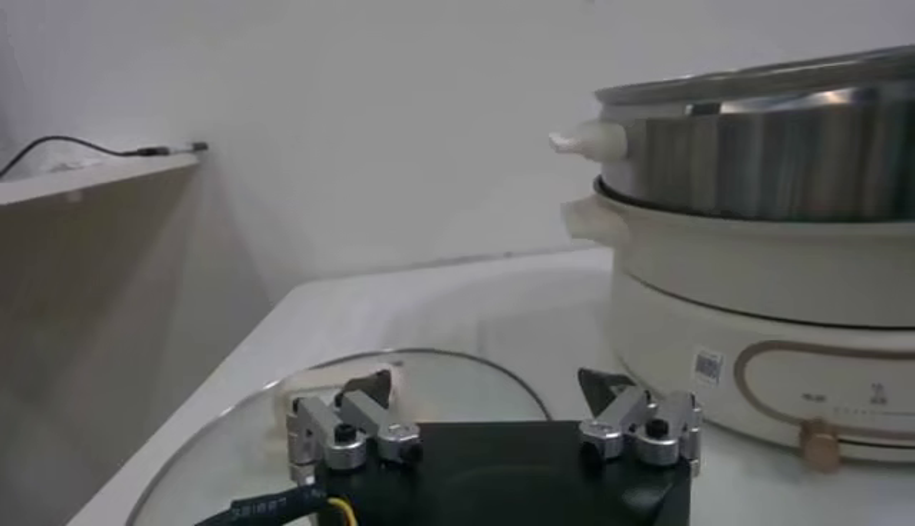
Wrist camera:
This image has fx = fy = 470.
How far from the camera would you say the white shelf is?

44.0 cm

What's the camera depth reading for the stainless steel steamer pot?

21.3 cm

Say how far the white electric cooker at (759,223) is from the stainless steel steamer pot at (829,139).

4.7 cm

